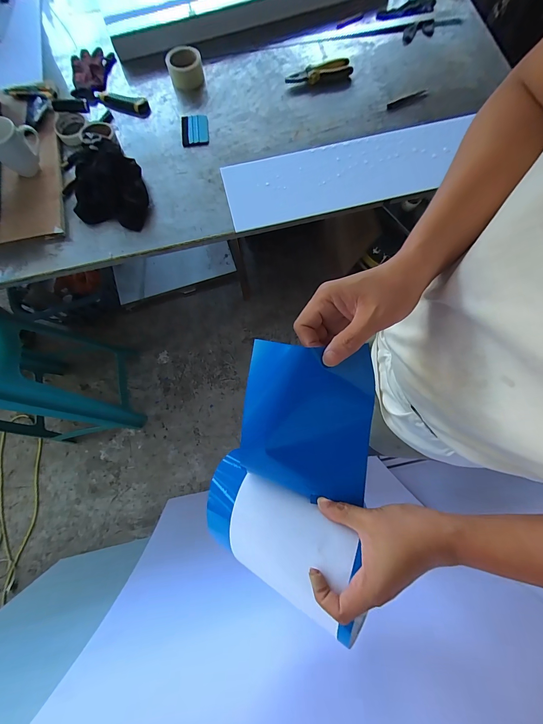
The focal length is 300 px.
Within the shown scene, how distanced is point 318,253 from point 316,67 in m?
0.682

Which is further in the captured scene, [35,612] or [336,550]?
[35,612]

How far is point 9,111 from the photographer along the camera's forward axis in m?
0.825

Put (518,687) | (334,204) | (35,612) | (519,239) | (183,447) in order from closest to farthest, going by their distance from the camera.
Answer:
(519,239) → (518,687) → (334,204) → (35,612) → (183,447)

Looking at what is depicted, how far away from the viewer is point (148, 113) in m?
0.842

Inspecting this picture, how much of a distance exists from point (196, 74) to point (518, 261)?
99.7 centimetres

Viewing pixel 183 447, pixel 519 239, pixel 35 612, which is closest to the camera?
pixel 519 239

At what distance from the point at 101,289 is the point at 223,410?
0.778 m

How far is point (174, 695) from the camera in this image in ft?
1.797

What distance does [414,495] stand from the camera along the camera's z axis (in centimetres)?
96.1

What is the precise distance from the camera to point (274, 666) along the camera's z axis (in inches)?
21.29

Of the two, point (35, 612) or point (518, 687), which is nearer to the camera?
point (518, 687)

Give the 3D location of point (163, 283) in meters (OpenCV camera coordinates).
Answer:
(-0.532, -0.385, 1.489)

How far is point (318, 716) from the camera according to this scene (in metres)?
0.439

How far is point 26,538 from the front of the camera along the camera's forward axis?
4.058 feet

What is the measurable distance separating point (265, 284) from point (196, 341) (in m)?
0.456

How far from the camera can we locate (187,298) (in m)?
1.500

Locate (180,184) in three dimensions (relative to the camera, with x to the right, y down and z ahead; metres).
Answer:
(-0.237, -0.462, 0.789)

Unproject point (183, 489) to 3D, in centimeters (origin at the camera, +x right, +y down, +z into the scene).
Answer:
(-37.5, 54.5, 128.9)

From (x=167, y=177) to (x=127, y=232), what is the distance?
7.36 inches

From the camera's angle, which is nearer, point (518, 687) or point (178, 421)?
point (518, 687)

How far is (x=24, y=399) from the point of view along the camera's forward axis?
2.715 ft

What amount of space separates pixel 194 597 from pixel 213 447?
23.33 inches
